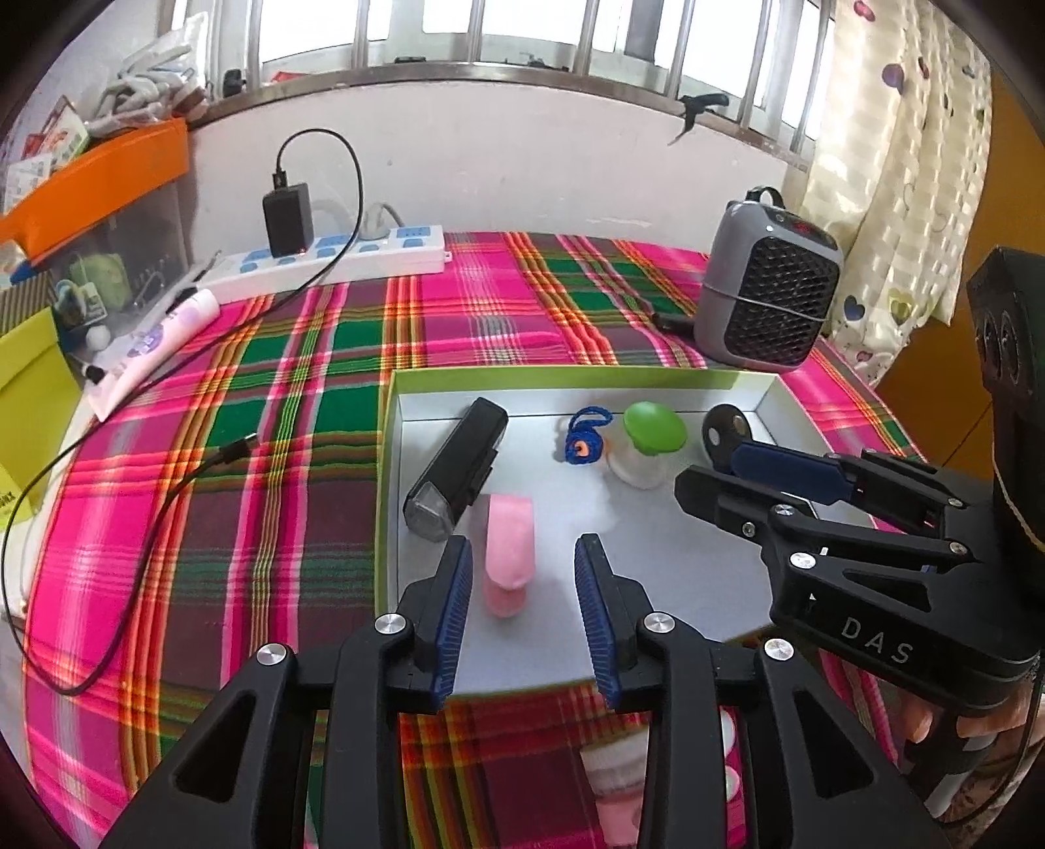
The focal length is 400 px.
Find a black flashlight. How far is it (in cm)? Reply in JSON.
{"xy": [456, 467], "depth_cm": 16.0}
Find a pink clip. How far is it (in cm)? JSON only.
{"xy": [508, 556], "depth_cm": 13.9}
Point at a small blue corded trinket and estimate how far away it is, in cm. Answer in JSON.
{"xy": [584, 439], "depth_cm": 19.0}
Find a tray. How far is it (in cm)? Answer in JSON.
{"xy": [386, 457], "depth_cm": 15.6}
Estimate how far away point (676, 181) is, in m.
0.461
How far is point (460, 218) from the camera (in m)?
0.457
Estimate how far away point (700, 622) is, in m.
0.150
